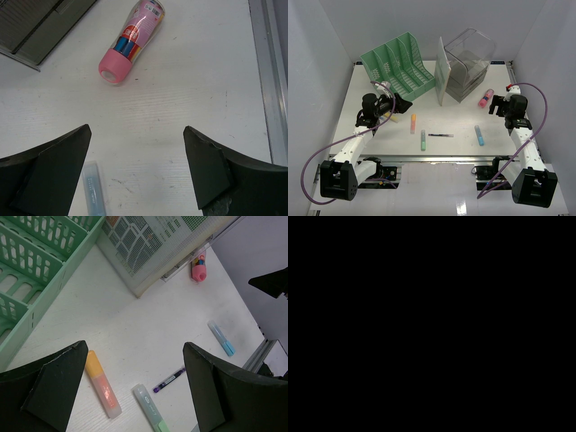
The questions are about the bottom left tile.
How far are the pincers' tips from the orange highlighter at (103, 385)?
1: 11.2 inches 2: 6.9 inches
2
